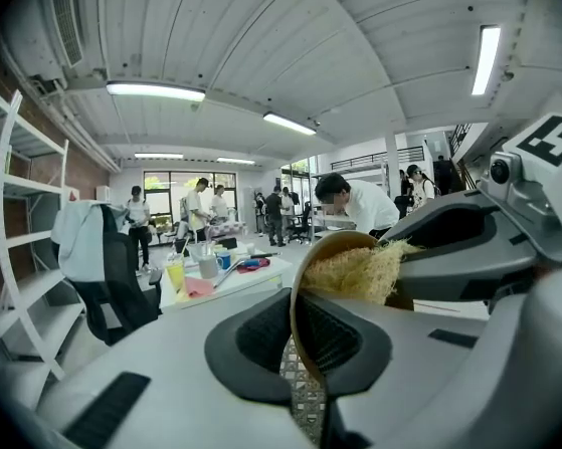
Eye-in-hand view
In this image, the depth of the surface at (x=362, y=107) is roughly two hundred seventeen centimetres.
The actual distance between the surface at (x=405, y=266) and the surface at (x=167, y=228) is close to five hundred seventy-eight centimetres.
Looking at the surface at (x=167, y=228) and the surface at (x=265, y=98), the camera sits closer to the surface at (x=265, y=98).
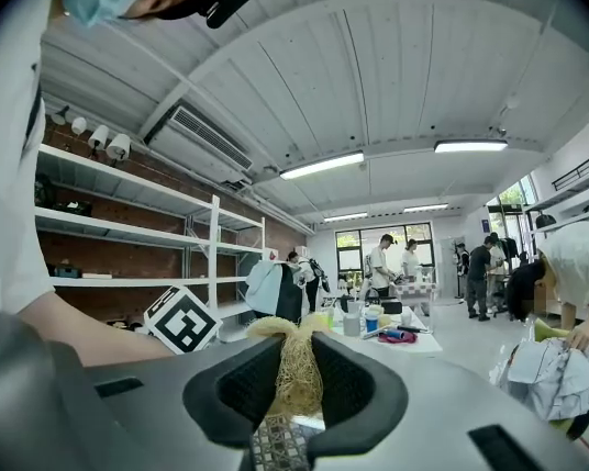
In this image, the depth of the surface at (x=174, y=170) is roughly one hundred ninety-nine centimetres.
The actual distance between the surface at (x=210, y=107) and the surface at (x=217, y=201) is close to one hundred thirteen centimetres.
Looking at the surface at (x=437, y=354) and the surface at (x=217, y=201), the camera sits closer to the surface at (x=437, y=354).
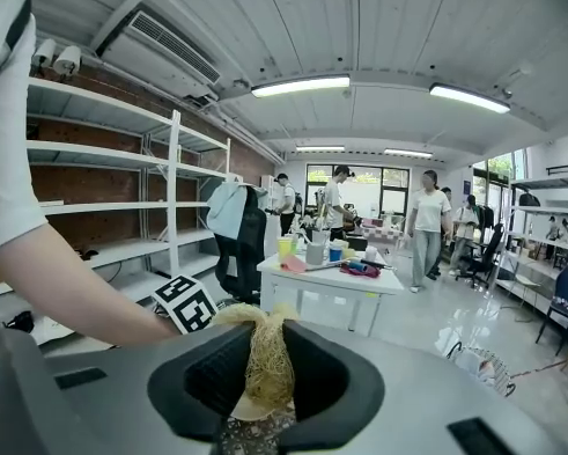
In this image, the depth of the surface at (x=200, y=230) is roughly two hundred thirty-nine centimetres.
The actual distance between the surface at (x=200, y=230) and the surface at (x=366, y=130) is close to three hundred ninety-two centimetres.
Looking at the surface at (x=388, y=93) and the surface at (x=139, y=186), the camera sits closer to the surface at (x=139, y=186).
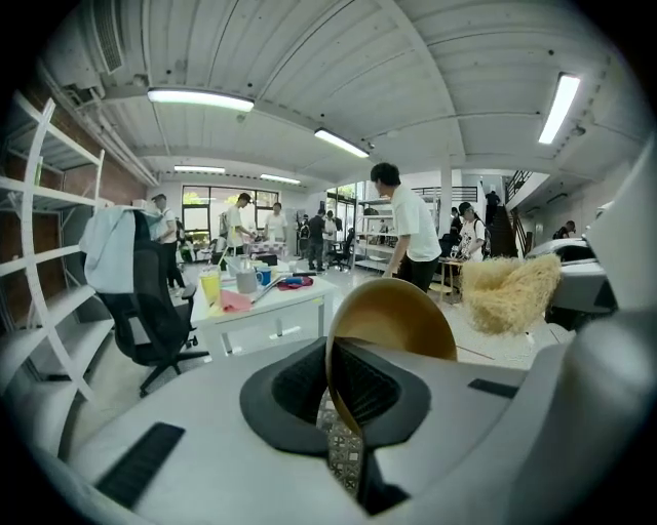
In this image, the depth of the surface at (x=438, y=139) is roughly two hundred three centimetres.
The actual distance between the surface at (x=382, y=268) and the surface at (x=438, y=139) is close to two hundred ninety-two centimetres.
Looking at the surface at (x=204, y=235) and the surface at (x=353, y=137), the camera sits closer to the surface at (x=353, y=137).
